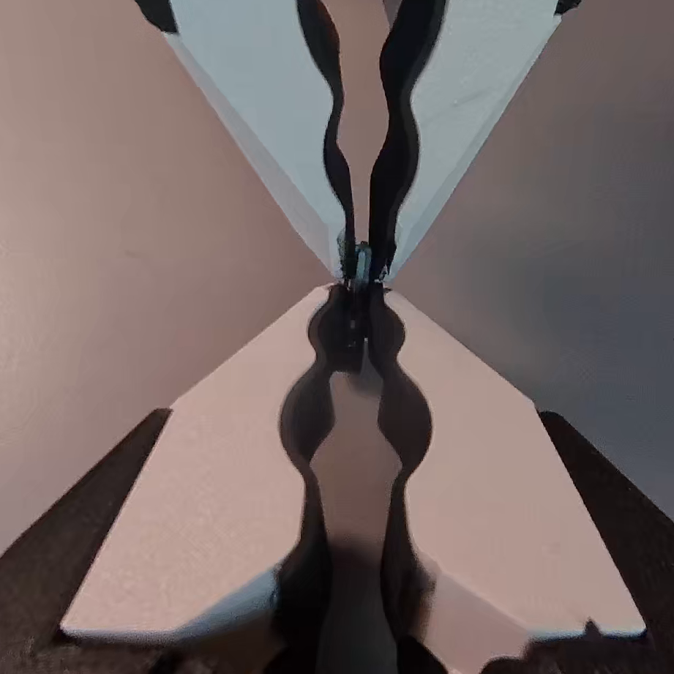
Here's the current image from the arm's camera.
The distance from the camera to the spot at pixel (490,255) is 18.3 cm.
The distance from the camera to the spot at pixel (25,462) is 15.0 cm.
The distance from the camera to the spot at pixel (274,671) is 13.2 cm.
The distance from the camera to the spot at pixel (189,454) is 8.8 cm.
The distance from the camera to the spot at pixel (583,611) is 6.4 cm.
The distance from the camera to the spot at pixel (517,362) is 16.8 cm.
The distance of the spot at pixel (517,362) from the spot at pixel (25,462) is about 13.4 cm.
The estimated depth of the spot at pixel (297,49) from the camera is 9.2 cm.
